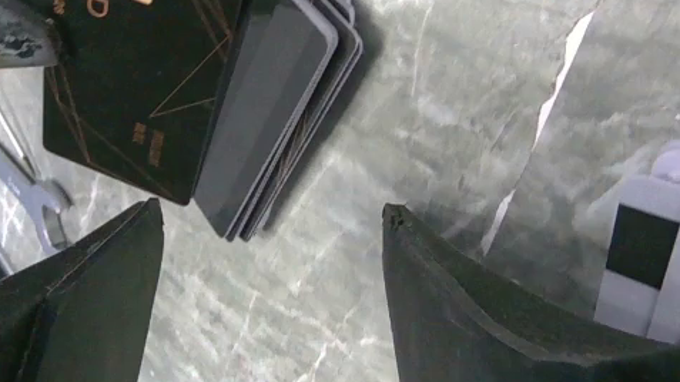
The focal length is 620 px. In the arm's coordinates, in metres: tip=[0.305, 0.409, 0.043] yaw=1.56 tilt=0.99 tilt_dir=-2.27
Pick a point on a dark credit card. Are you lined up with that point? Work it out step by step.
Dark credit card: at (144, 10)
Going straight down, the gripper lands at: (348, 186)
Gap right in the picture ≈ -0.046 m
Gap up in the picture ≈ 0.045 m
Picture right, in the arm's axes = (cos(yaw), sin(yaw)) = (cos(1.56), sin(1.56)) = (0.011, 1.000)
Picture up, in the arm's axes = (-sin(yaw), cos(yaw)) = (-1.000, 0.011)
Move = gap right × picture right + gap up × picture up = -0.046 × (0.011, 1.000) + 0.045 × (-1.000, 0.011) = (-0.046, -0.046) m
Target = tip + move = (0.305, 0.409) + (-0.046, -0.046) = (0.259, 0.363) m
Distance to move = √((-0.046)² + (-0.046)²) = 0.065 m
Lined up (within 0.02 m)? 0.065 ≥ 0.02, so no
